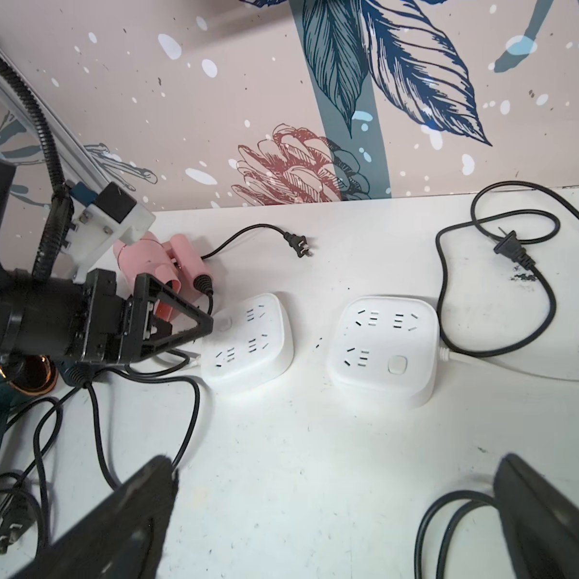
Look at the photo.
Q: To separate the black plug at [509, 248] from the gripper, is it good advice to move the black plug toward the camera image's left?
A: no
Q: A curtain is lowered over the photo from its top edge. Which of the black plug or the white power strip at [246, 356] gets covered first?
A: the black plug
Q: Tap the white power strip on its side farthest from the black plug. Does it scoot left or right as the camera sees it?
A: right
